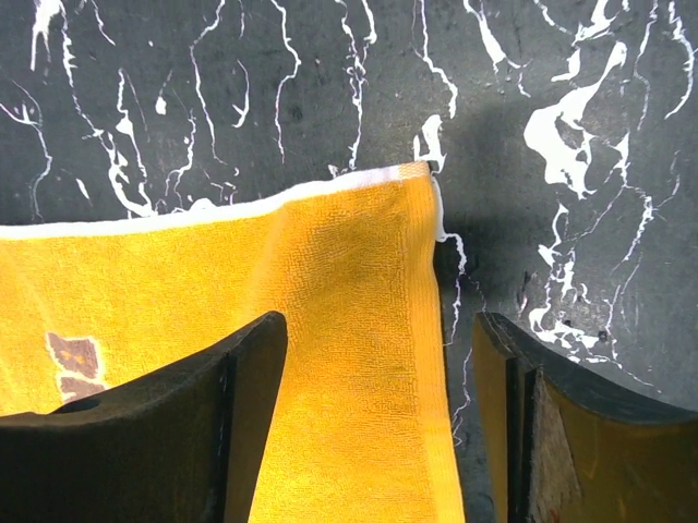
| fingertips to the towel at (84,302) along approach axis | 5.7 cm |
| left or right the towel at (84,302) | left |
